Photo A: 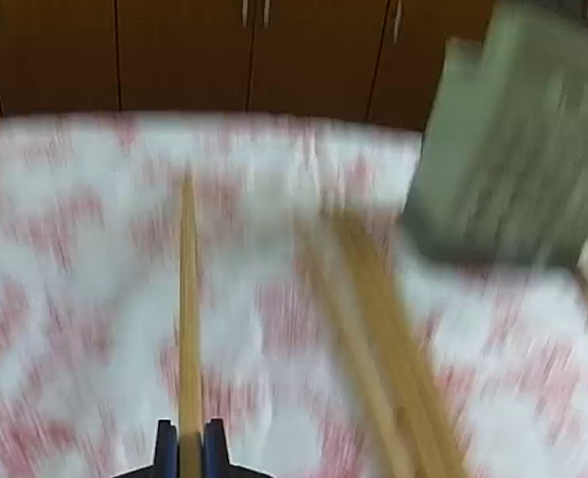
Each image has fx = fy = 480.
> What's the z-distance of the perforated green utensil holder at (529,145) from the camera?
20.7 cm
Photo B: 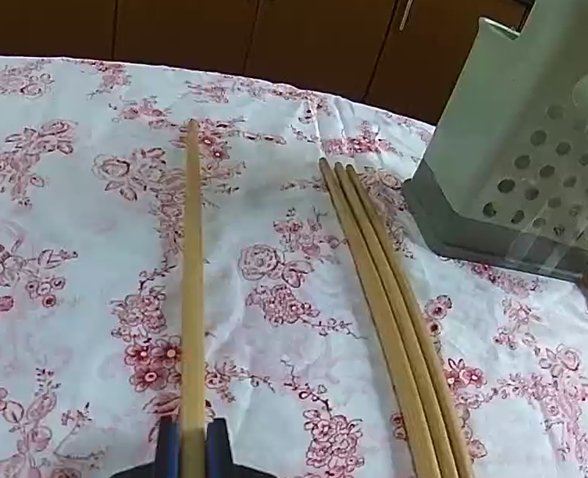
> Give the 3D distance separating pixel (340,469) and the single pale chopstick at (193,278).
7.8 cm
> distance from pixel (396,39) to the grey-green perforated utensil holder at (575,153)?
122.9 cm
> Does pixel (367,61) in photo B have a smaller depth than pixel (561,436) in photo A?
no
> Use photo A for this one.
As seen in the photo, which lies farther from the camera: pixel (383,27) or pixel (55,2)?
pixel (383,27)
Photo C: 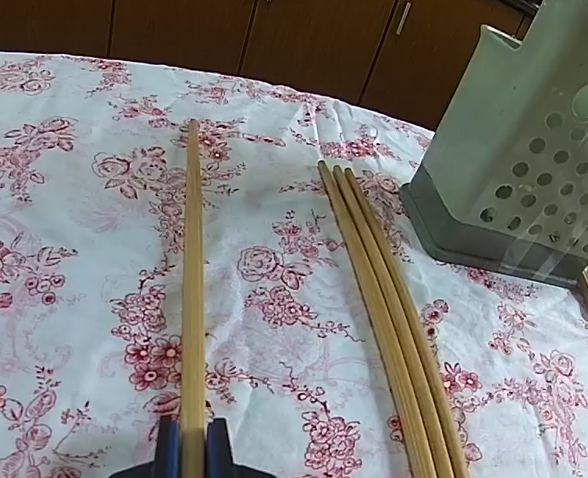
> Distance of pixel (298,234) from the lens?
19.9 cm
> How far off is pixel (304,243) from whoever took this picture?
19.6 cm
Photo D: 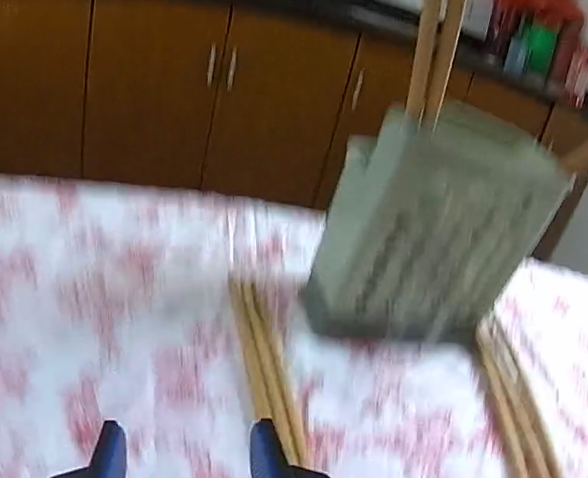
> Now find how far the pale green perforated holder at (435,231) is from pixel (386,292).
4.6 cm
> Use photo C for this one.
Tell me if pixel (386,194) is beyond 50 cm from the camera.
no
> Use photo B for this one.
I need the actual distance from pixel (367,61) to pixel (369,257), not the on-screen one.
125.7 cm
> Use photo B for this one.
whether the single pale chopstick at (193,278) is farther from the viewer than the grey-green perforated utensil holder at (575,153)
no
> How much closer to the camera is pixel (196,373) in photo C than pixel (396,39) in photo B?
115.5 cm
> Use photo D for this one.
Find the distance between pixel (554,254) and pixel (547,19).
98.2 cm
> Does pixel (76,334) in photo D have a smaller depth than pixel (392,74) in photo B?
yes
